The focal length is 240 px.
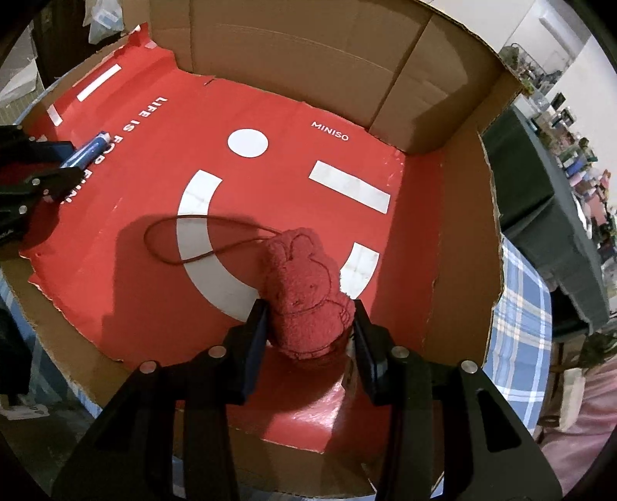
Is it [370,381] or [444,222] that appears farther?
[444,222]

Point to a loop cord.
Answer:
[174,238]

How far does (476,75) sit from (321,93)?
0.453 ft

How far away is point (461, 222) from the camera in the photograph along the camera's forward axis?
0.394 ft

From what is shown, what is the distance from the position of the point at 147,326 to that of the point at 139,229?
0.061m

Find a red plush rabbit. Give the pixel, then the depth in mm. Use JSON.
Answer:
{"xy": [304, 292], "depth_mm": 100}

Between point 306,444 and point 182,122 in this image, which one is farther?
point 182,122

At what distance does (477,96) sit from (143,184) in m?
0.260

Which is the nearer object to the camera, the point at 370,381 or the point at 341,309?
the point at 370,381

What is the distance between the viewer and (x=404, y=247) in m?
0.157

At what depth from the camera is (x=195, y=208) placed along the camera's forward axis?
0.138 m

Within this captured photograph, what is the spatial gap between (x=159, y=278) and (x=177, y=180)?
0.069m

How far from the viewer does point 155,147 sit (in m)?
0.150

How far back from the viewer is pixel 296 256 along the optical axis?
10.9cm

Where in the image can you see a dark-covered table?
[539, 184]

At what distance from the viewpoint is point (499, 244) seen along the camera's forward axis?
0.278 feet

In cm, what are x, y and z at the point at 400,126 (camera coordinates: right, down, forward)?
(8.5, -10.7, 18.3)

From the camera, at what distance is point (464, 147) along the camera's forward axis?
5.58 inches

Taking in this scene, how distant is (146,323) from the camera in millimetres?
106

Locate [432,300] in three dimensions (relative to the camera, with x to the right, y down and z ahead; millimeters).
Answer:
(70, 30, 117)
